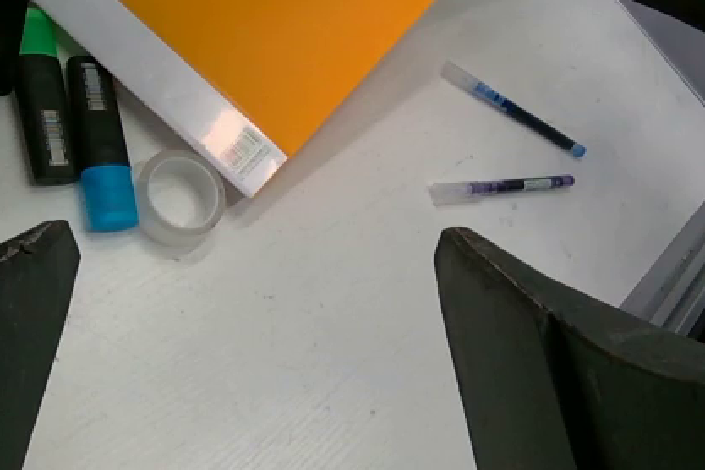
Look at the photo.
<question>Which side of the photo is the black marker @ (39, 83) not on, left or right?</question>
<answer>right</answer>
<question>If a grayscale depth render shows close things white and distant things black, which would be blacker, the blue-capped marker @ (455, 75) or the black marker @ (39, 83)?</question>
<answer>the blue-capped marker</answer>
